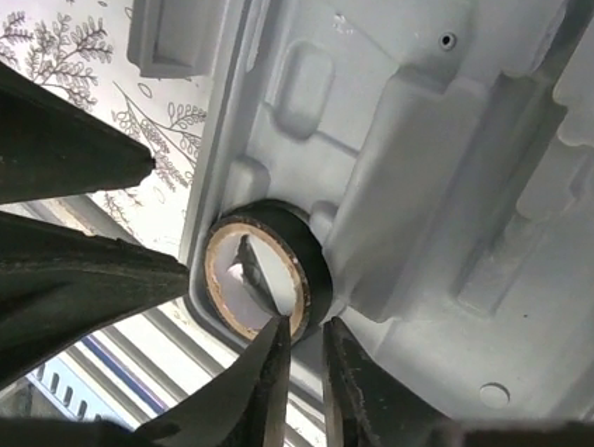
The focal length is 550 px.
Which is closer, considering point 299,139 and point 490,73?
point 490,73

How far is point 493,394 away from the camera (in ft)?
0.496

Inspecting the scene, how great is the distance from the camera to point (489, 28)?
11.3 centimetres

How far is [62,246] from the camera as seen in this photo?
0.116 meters

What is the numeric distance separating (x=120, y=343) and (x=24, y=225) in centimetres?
14.9

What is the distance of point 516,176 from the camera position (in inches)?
4.87

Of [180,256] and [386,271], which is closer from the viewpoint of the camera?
[386,271]

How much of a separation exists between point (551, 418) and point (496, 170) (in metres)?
0.070

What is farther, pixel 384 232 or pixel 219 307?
pixel 219 307

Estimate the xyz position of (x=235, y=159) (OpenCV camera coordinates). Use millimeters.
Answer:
(-17, -18, 158)

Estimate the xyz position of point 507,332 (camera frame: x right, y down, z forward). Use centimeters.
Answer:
(5.6, 2.9, 14.3)

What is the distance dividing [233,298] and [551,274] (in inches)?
3.64

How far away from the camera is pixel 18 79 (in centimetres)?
13.7

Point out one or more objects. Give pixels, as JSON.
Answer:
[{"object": "black ring", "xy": [316, 277]}]

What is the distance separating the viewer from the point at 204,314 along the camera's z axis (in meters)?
0.180

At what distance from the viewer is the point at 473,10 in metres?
0.114

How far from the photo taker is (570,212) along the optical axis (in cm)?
12.1

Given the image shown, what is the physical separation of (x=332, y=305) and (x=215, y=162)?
5.3cm
